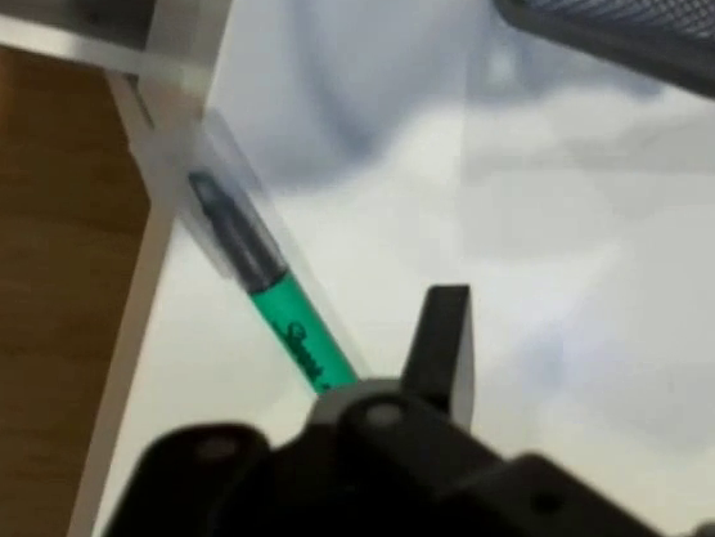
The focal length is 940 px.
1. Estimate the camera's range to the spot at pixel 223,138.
~21.7 centimeters
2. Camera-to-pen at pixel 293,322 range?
~22.8 centimeters
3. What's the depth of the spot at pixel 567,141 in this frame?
~24.4 centimeters
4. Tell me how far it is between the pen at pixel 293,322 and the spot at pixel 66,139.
~76.0 centimeters
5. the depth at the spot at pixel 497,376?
~26.5 centimeters
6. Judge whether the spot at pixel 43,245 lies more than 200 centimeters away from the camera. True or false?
false
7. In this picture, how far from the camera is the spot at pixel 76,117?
~93.0 centimeters
